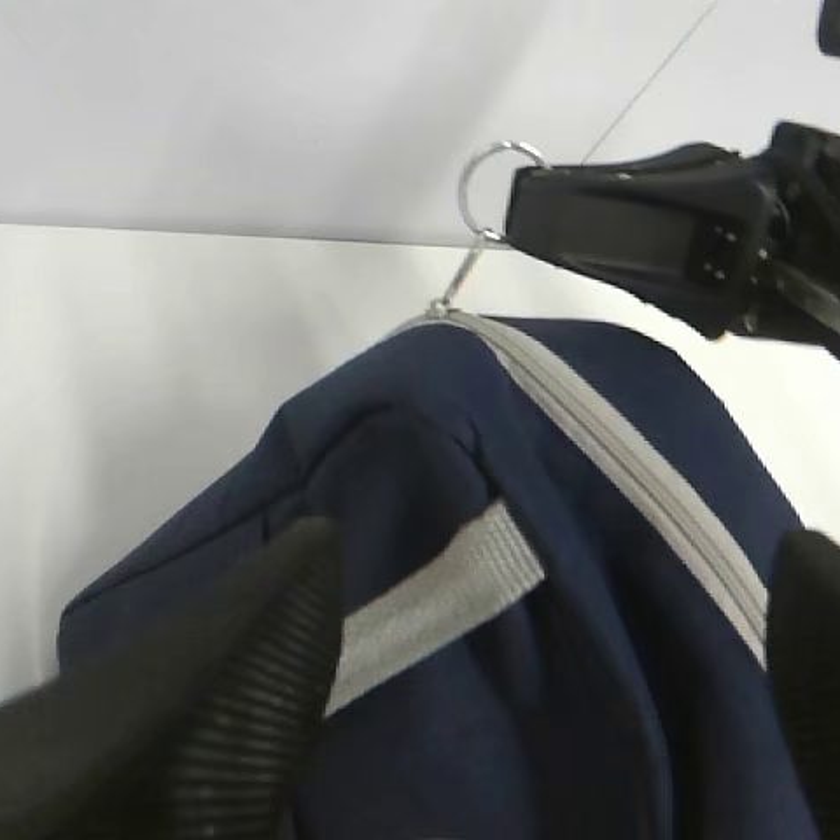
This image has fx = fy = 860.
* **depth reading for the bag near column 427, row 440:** 18.9 centimetres
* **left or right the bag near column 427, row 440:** left
